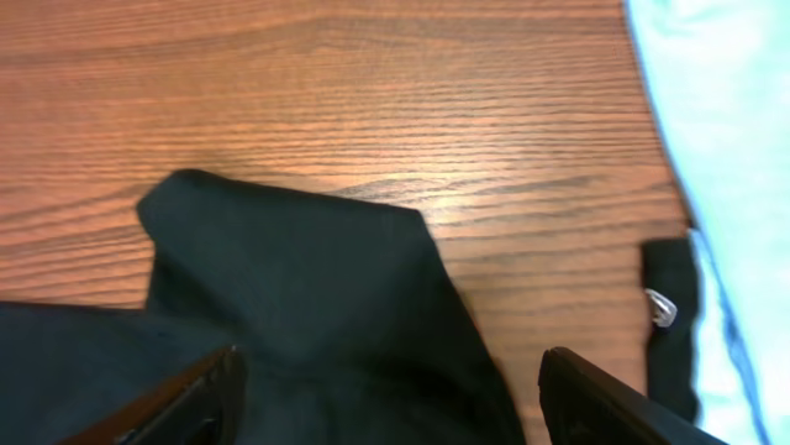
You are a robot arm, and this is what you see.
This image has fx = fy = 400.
**How far to go forward till I'm level with the black cloth near (300, 276)? I need it in centimetres. Digits only.**
12.7

**Robot, how far are your fingertips from the black fabric near (668, 260)? I need it in centimetres. Digits only.**
17.2

**Left or right of the gripper: the black cloth near (300, 276)?**
left

